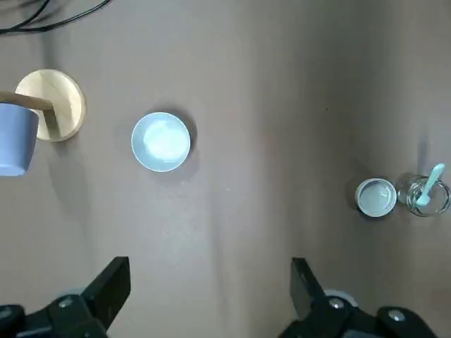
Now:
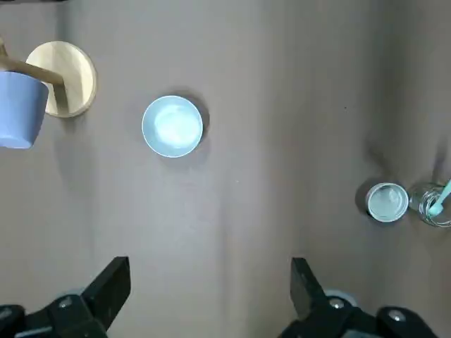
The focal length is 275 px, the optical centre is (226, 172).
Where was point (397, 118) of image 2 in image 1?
[377, 115]
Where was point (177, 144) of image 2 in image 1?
[167, 158]
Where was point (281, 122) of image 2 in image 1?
[266, 129]
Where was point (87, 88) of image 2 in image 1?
[76, 112]
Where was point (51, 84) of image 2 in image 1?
[40, 111]
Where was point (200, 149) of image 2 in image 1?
[190, 161]
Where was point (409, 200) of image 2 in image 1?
[397, 193]
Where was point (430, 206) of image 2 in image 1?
[417, 198]
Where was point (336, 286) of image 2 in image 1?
[335, 286]
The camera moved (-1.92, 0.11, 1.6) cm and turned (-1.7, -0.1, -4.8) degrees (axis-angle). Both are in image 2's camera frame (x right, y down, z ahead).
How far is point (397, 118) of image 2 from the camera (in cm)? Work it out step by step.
Match in image 1: (377, 115)
Lens distortion: small
Without the rotation = (377, 115) rotated by (1.7, 0.1, 4.8) degrees = (383, 119)
Shift in x = 383 - 397 = -14 px
Pixels from centre = 383 - 226 = 157 px
Depth = (focal length · move right - pixels from centre · move ahead) / shift = (275 · (-1.92) - 157 · 1.6) / (-14) = (-528 - 251.2) / (-14) = -779.2 / (-14) = 55.7 cm
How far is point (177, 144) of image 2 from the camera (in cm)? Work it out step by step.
Match in image 1: (167, 158)
Lens distortion: small
Without the rotation = (167, 158) rotated by (1.7, 0.1, 4.8) degrees = (169, 145)
Shift in x = 169 - 177 = -8 px, too small to triangulate
Estimated depth ≈ 57.5 cm
